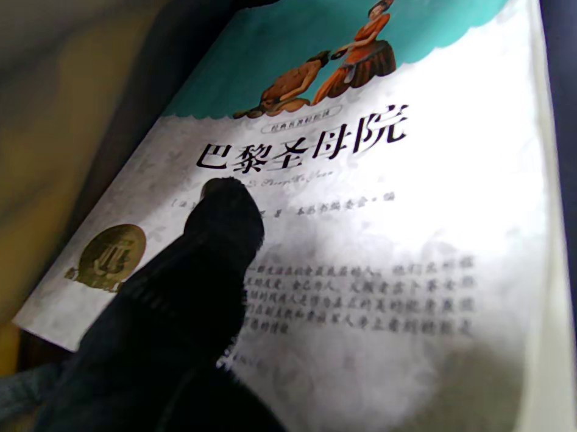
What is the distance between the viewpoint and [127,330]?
5.9 cm

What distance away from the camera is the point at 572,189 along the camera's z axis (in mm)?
133

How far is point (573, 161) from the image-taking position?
0.134 m

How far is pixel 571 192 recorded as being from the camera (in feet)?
0.436
